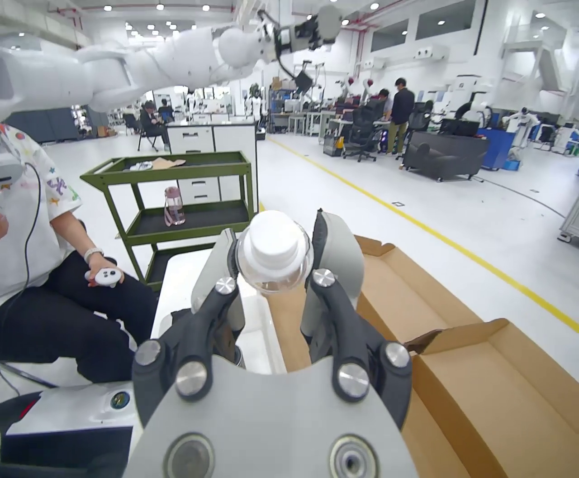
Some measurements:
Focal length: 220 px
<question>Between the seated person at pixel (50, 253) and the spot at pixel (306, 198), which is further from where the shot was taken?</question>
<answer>the spot at pixel (306, 198)</answer>
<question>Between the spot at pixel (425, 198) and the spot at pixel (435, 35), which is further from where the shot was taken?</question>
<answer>the spot at pixel (435, 35)</answer>
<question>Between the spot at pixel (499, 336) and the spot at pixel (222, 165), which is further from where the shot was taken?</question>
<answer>the spot at pixel (222, 165)</answer>
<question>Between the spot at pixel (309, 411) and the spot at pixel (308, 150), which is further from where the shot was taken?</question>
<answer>the spot at pixel (308, 150)</answer>
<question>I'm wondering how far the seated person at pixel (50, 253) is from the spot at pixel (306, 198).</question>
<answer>approximately 2.06 m</answer>
